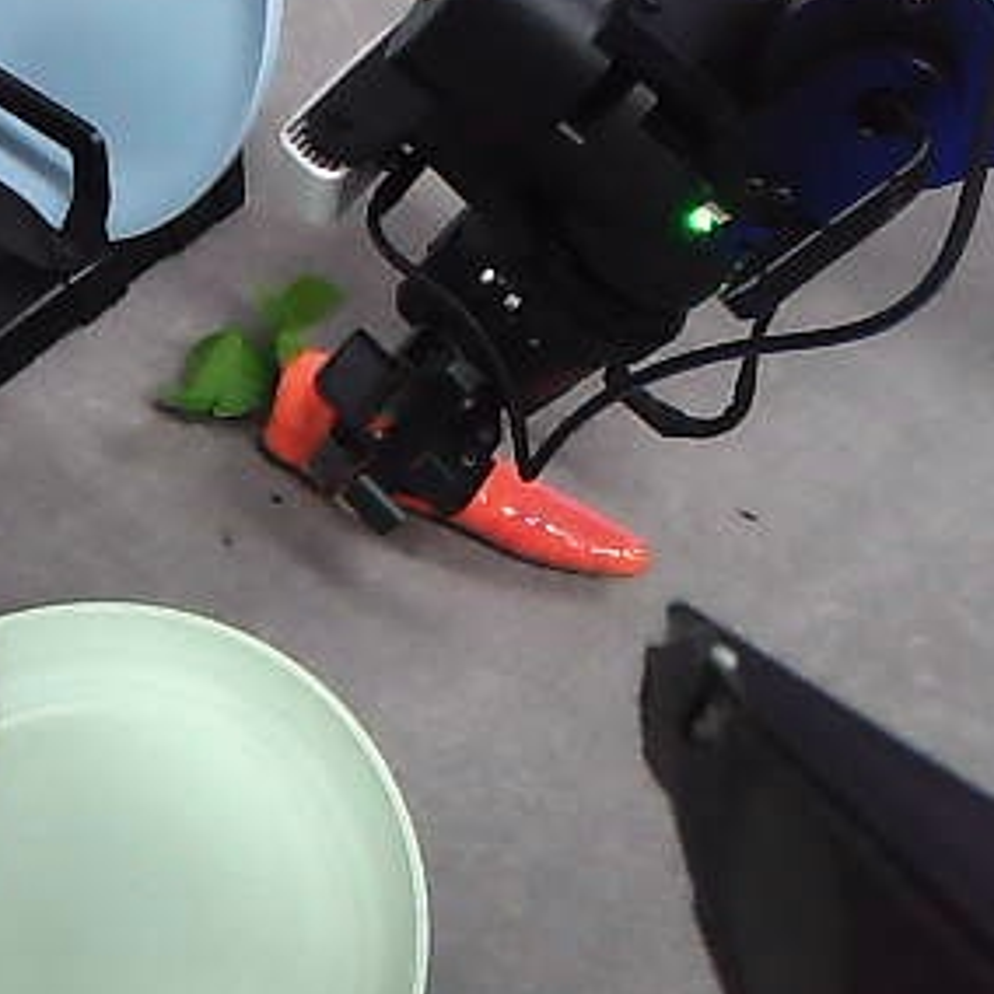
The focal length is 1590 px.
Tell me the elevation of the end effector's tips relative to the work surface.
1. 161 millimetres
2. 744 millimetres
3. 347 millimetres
3. 347 millimetres

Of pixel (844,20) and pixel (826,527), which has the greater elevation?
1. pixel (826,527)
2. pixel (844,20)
2. pixel (844,20)

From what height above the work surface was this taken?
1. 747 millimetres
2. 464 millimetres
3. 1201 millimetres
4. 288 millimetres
2. 464 millimetres

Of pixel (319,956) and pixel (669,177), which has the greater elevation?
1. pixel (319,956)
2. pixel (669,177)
2. pixel (669,177)

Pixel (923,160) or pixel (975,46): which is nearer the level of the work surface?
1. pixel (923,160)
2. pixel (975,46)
1. pixel (923,160)

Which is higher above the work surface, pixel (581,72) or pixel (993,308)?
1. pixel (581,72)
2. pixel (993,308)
1. pixel (581,72)

